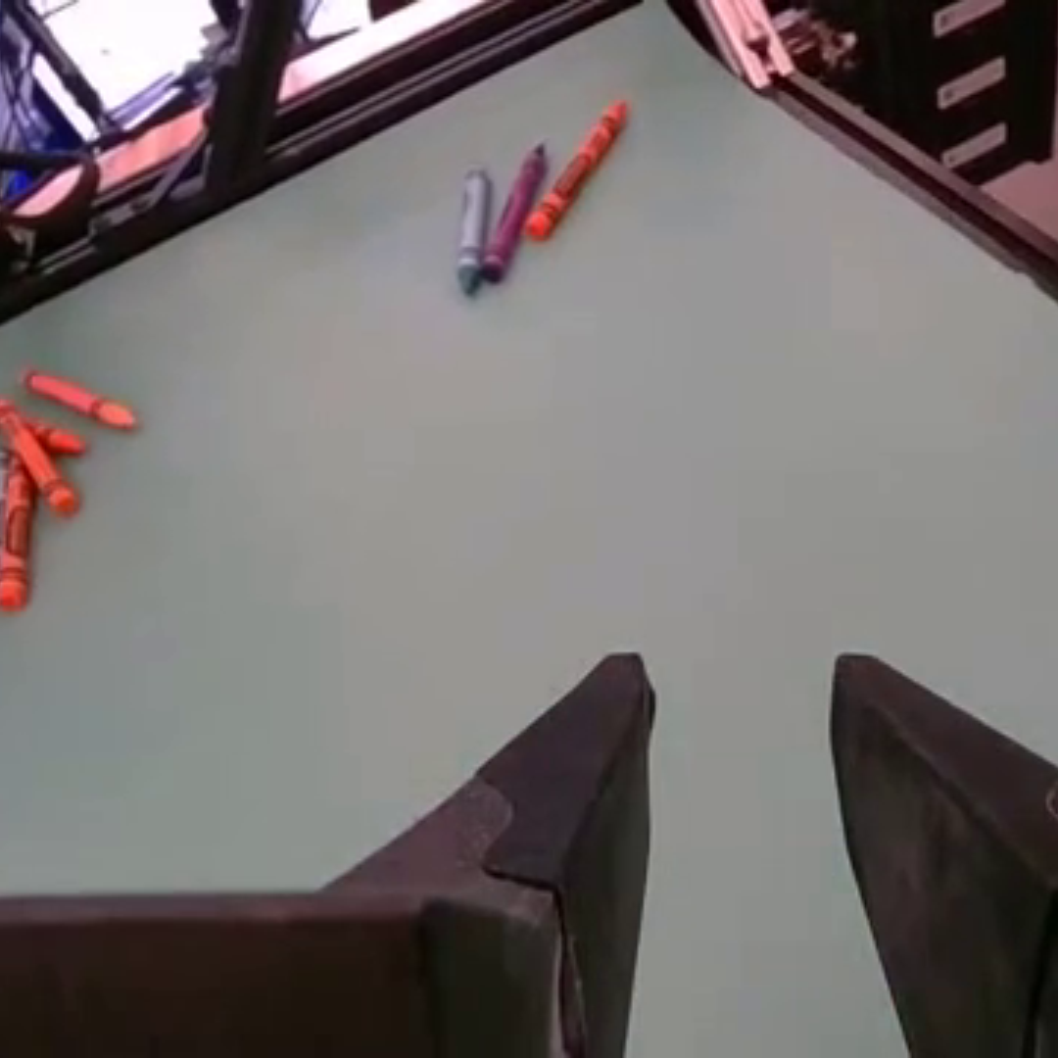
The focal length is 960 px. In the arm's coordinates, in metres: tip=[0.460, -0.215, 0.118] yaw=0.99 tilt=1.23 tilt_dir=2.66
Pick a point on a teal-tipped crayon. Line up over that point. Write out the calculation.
Teal-tipped crayon: pixel (477, 192)
Where the gripper would land: (855, 1039)
Offset right in the picture ≈ -0.094 m
Offset up in the picture ≈ 0.319 m
Picture right, in the arm's axes = (cos(yaw), sin(yaw)) = (cos(0.99), sin(0.99)) = (0.549, 0.836)
Picture up, in the arm's axes = (-sin(yaw), cos(yaw)) = (-0.836, 0.549)
Move = offset right × picture right + offset up × picture up = -0.094 × (0.549, 0.836) + 0.319 × (-0.836, 0.549) = (-0.318, 0.097) m
Target = tip + move = (0.460, -0.215) + (-0.318, 0.097) = (0.142, -0.118) m
Length of the move = √((-0.318)² + 0.097²) = 0.332 m
Lined up before moving (within 0.02 m)? 0.332 ≥ 0.02, so no
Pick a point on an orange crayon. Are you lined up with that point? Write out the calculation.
Orange crayon: pixel (595, 148)
Where the gripper would land: (855, 1039)
Offset right in the picture ≈ -0.044 m
Offset up in the picture ≈ 0.329 m
Picture right, in the arm's axes = (cos(yaw), sin(yaw)) = (cos(0.99), sin(0.99)) = (0.549, 0.836)
Picture up, in the arm's axes = (-sin(yaw), cos(yaw)) = (-0.836, 0.549)
Move = offset right × picture right + offset up × picture up = -0.044 × (0.549, 0.836) + 0.329 × (-0.836, 0.549) = (-0.299, 0.144) m
Target = tip + move = (0.460, -0.215) + (-0.299, 0.144) = (0.161, -0.071) m
Length of the move = √((-0.299)² + 0.144²) = 0.332 m
Lined up (within 0.02 m)? 0.332 ≥ 0.02, so no
